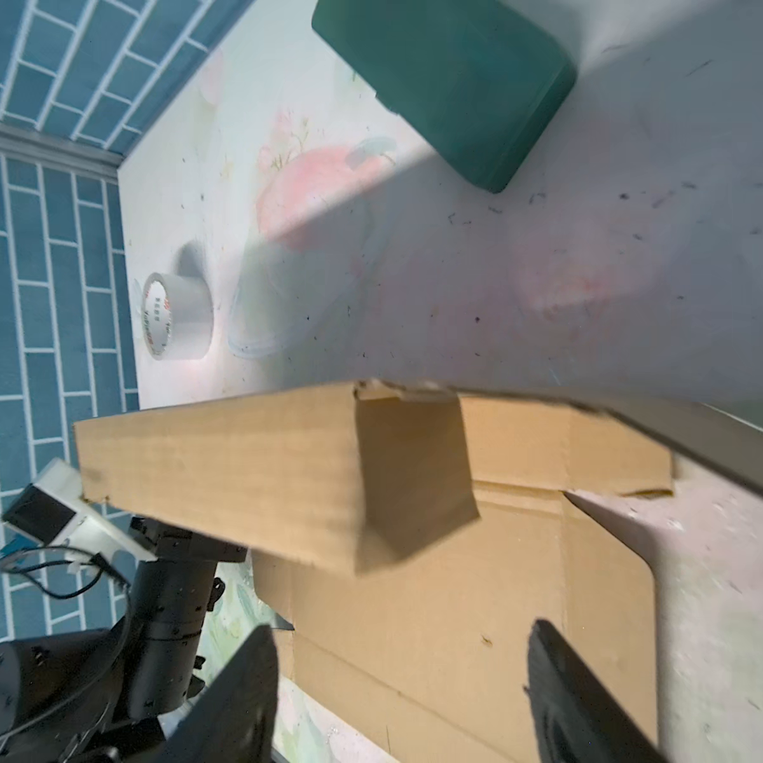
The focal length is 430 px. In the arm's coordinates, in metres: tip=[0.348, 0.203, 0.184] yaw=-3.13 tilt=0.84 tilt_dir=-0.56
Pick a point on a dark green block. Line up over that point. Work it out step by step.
Dark green block: at (441, 81)
Where the gripper would land: (620, 491)
Offset right in the picture: about -0.088 m
Offset up in the picture: about 0.211 m
Picture right, in the arm's axes = (cos(yaw), sin(yaw)) = (cos(-3.13), sin(-3.13)) = (-1.000, -0.012)
Picture up, in the arm's axes = (-sin(yaw), cos(yaw)) = (0.012, -1.000)
Move = offset right * picture right + offset up * picture up = -0.088 * (-1.000, -0.012) + 0.211 * (0.012, -1.000) = (0.091, -0.210) m
New position = tip + move = (0.348, 0.203) + (0.091, -0.210) = (0.439, -0.007) m
Distance to move = sqrt(0.091^2 + (-0.210)^2) = 0.229 m
Lined up before moving (within 0.02 m)? 0.229 >= 0.02, so no
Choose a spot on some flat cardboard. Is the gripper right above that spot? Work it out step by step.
Flat cardboard: at (435, 627)
Where the gripper would land: (620, 491)
Offset right in the picture: about -0.116 m
Offset up in the picture: about -0.110 m
Picture right, in the arm's axes = (cos(yaw), sin(yaw)) = (cos(-3.13), sin(-3.13)) = (-1.000, -0.012)
Picture up, in the arm's axes = (-sin(yaw), cos(yaw)) = (0.012, -1.000)
Move = offset right * picture right + offset up * picture up = -0.116 * (-1.000, -0.012) + (-0.110) * (0.012, -1.000) = (0.115, 0.111) m
New position = tip + move = (0.348, 0.203) + (0.115, 0.111) = (0.463, 0.314) m
Distance to move = sqrt(0.115^2 + 0.111^2) = 0.160 m
Lined up (within 0.02 m)? 0.160 >= 0.02, so no
